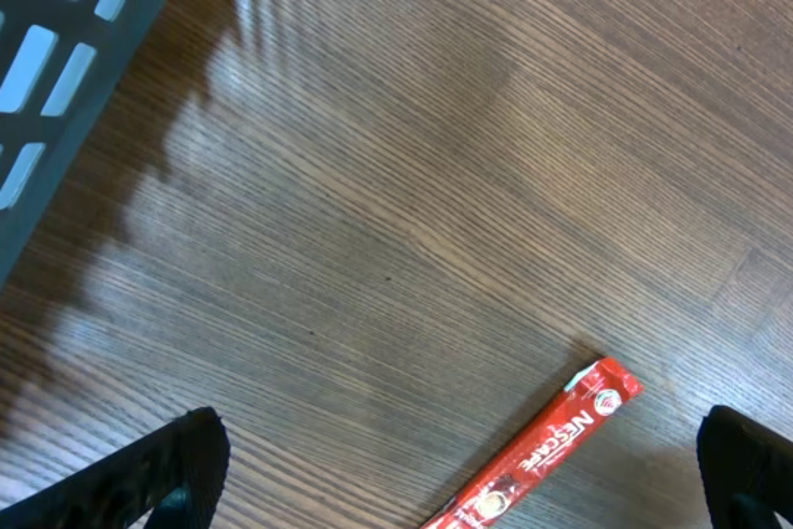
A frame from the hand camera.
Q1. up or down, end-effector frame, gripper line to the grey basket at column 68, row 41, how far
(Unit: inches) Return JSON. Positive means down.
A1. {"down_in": -2.8}

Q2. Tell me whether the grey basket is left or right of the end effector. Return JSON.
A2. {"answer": "left"}

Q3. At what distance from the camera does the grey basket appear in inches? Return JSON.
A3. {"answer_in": 5.6}

